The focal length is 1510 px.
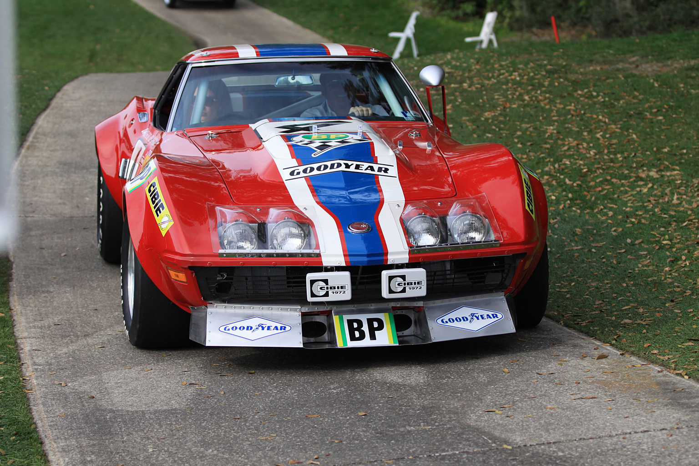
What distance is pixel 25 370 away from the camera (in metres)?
7.42

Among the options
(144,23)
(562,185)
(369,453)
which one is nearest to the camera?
(369,453)

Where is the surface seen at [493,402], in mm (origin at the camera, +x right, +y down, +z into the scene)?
(612, 720, 6406)

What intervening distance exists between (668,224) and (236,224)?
6715 millimetres

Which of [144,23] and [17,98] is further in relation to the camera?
[144,23]

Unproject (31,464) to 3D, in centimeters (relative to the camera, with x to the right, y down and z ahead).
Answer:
(-117, 85, 555)

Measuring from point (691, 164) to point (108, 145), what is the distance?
726cm

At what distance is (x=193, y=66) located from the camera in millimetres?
9906

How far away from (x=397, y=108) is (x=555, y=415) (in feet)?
14.0

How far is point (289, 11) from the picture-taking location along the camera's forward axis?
45875 mm

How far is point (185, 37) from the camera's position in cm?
3869

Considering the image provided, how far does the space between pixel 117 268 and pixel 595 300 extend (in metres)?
3.70

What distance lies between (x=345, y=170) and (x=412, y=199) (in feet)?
1.40

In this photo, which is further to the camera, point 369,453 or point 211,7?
point 211,7

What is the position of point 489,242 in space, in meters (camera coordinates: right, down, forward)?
(0.66, 0.05, 7.12)

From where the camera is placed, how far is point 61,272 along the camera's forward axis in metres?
10.9

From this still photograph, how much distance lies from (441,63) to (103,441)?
21.1 metres

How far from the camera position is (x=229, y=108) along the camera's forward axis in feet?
31.1

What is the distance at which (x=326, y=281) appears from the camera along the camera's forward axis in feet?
22.4

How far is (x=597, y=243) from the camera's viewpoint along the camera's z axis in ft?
39.6

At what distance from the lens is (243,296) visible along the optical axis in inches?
275

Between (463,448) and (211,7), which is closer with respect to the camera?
(463,448)

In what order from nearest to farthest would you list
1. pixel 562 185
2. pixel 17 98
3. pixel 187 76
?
pixel 187 76 < pixel 562 185 < pixel 17 98
